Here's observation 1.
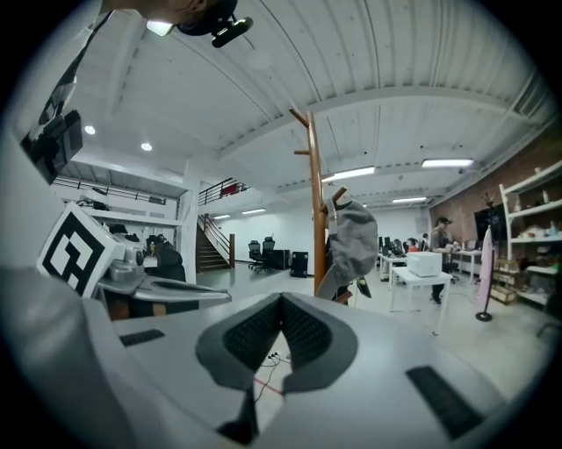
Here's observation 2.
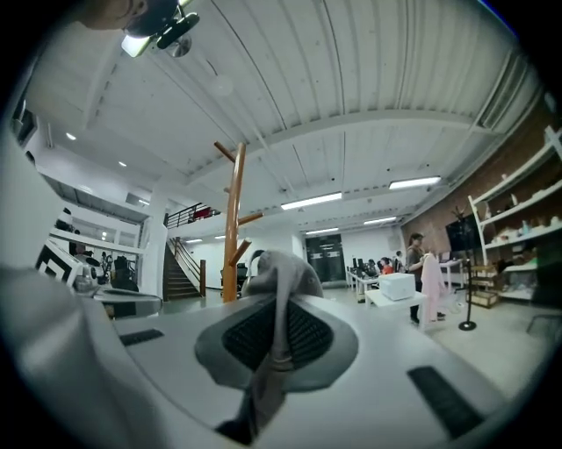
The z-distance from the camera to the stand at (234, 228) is 0.32 m.
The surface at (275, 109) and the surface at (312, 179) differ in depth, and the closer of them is the surface at (275, 109).
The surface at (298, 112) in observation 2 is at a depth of 1.23 m.
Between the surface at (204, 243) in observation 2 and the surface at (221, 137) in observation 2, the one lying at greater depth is the surface at (204, 243) in observation 2.
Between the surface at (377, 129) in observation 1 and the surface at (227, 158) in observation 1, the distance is 2.54 m.
